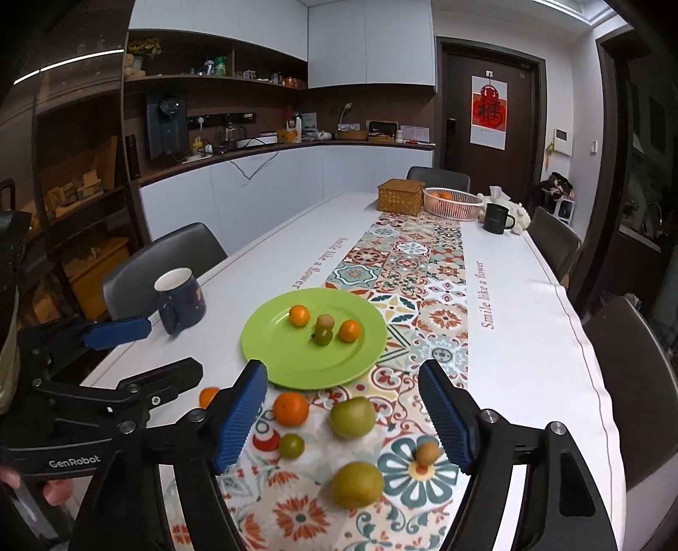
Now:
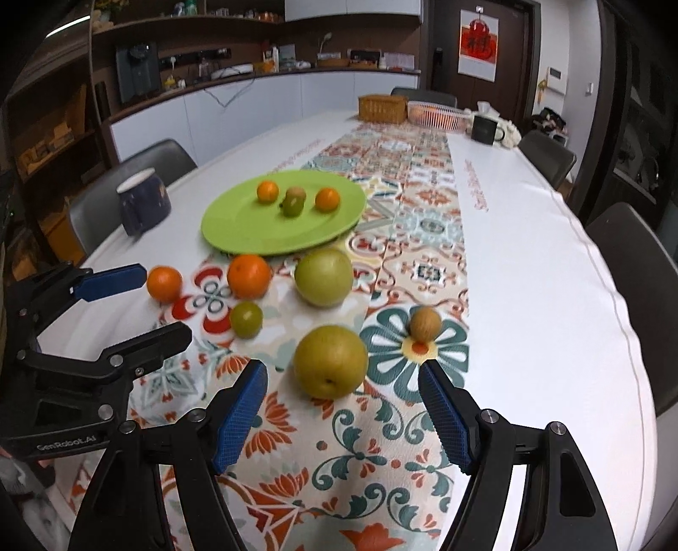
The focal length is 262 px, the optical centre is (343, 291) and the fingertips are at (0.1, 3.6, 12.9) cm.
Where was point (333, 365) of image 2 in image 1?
[361, 493]
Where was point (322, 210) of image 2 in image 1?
[348, 341]
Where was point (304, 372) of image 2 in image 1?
[340, 496]
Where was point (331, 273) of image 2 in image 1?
[359, 419]
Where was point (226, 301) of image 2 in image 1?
[271, 424]
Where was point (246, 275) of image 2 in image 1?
[290, 411]
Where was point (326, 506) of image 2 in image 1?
out of view
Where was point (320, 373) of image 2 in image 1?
[352, 496]
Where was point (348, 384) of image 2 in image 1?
[370, 501]
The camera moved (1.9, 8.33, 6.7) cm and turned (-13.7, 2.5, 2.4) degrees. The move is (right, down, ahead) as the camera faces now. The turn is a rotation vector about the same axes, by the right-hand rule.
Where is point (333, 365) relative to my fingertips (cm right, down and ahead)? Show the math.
Same point in image 1: (361, 493)
Lens distortion: too large to triangulate
Depth ≈ 14.7 cm
Right of the camera = (x - centre x) * depth / focal length = (333 - 343) * 14.7 / 262 = -0.6 cm
Down from the camera = (y - centre y) * depth / focal length = (365 - 291) * 14.7 / 262 = 4.2 cm
From the fingertips = (right, down, depth) - fingertips = (-0.6, 4.2, 14.7) - (0.1, 3.6, 12.9) = (-0.7, 0.6, 1.8) cm
Is that point where the fingertips would close? no
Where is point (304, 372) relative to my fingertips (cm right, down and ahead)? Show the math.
Same point in image 1: (340, 496)
Lens distortion: too large to triangulate
Depth ≈ 15.2 cm
Right of the camera ≈ -2.3 cm
Down from the camera ≈ 4.9 cm
From the fingertips = (right, down, depth) - fingertips = (-2.3, 4.9, 15.2) - (0.1, 3.6, 12.9) = (-2.4, 1.3, 2.3) cm
Is that point where the fingertips would close? no
